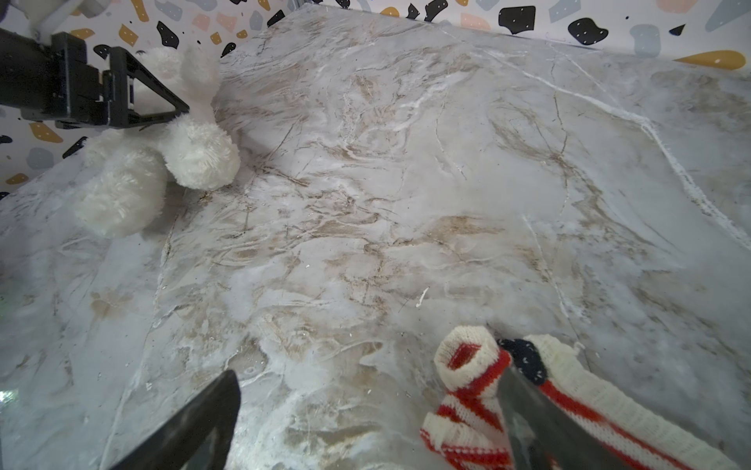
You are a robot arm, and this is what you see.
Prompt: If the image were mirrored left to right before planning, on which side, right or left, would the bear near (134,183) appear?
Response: right

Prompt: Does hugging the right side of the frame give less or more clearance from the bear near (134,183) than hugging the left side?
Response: more

